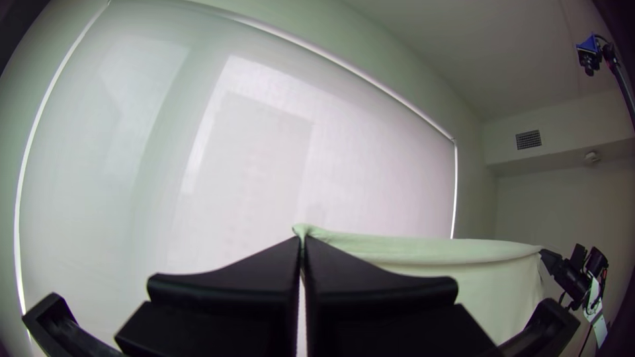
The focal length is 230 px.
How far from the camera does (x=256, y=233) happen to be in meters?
0.610

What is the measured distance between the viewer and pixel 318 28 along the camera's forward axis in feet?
2.533

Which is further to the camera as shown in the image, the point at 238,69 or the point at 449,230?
the point at 449,230

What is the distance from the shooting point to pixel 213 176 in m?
0.582

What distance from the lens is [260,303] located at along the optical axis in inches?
1.50

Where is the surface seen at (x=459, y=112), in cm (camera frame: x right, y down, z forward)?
(98.9, -43.9, 115.1)

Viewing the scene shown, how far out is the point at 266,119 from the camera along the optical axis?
65.7cm

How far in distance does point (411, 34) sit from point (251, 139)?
0.970 meters

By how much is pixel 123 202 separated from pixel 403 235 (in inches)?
37.61

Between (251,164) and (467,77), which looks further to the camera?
(467,77)

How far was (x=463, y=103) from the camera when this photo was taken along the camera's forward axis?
1.207m

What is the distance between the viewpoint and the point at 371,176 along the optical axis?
781 mm

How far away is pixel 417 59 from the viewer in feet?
3.402

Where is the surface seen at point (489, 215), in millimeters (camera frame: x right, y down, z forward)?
(1336, 248, 1223)

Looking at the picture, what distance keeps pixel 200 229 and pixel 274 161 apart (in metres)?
0.280

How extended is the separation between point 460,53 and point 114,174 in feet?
5.163

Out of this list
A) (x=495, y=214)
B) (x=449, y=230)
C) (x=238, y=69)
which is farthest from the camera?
(x=495, y=214)

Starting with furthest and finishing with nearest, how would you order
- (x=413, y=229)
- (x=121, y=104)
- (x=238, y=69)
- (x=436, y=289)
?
(x=413, y=229), (x=238, y=69), (x=121, y=104), (x=436, y=289)

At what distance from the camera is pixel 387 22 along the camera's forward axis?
86.8cm

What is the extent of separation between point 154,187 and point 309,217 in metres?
0.453

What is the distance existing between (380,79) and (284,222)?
69.9 centimetres

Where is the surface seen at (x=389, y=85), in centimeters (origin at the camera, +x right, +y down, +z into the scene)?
(37.8, -41.7, 88.2)
